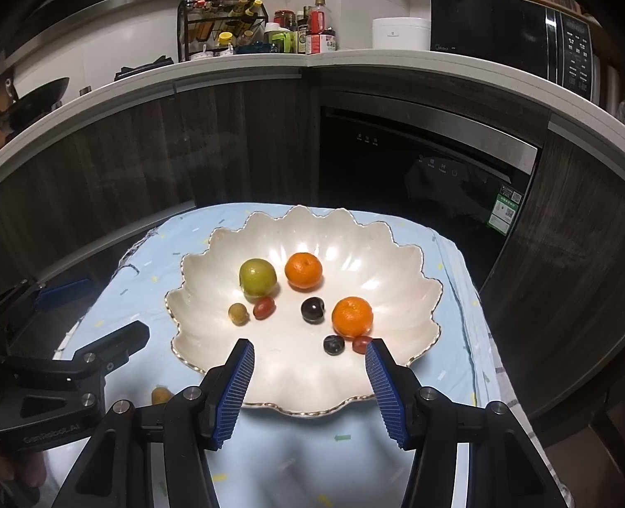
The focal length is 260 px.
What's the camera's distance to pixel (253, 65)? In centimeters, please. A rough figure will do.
51
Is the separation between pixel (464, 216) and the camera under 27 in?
Yes.
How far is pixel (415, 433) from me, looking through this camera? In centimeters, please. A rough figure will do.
6
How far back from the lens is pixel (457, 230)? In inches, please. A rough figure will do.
18
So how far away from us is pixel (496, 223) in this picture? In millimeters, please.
373
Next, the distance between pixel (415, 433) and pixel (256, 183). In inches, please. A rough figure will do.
30
